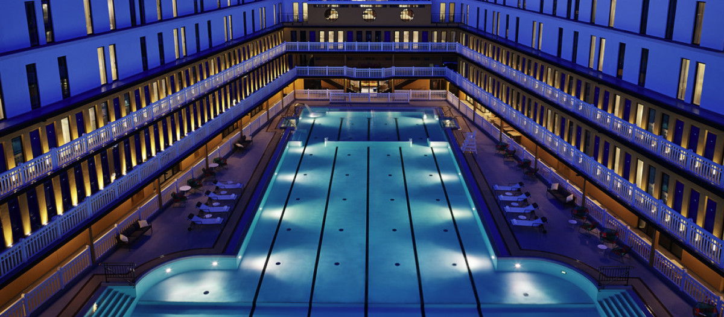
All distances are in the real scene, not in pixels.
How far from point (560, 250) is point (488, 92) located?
17.1 meters

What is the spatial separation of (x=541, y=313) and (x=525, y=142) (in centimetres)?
1821

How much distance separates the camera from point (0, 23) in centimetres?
1867

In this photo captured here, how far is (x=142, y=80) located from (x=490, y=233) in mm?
15957

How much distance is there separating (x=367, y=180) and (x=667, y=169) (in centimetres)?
1541

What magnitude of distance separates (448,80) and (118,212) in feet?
91.7

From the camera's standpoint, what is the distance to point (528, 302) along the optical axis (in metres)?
20.6

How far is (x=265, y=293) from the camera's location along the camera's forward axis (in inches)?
831

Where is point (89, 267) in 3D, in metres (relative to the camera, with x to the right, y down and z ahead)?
(-9.79, 3.93, 21.80)

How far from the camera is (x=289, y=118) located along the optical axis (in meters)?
41.1

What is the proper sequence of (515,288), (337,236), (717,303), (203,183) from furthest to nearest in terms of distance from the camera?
1. (203,183)
2. (337,236)
3. (515,288)
4. (717,303)

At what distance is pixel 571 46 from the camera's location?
29.6 meters

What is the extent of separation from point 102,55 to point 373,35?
2899cm

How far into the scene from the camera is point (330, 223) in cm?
2683

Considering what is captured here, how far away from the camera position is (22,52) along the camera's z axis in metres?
19.4

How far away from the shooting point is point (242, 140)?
121 feet

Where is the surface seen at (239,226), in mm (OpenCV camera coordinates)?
(-5119, 2831, 25406)

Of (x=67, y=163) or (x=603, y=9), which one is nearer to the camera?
(x=67, y=163)

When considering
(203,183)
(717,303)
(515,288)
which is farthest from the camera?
(203,183)

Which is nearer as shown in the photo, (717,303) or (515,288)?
(717,303)

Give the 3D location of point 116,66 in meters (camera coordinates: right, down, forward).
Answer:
(-10.19, -3.81, 25.20)

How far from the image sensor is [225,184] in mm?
29500
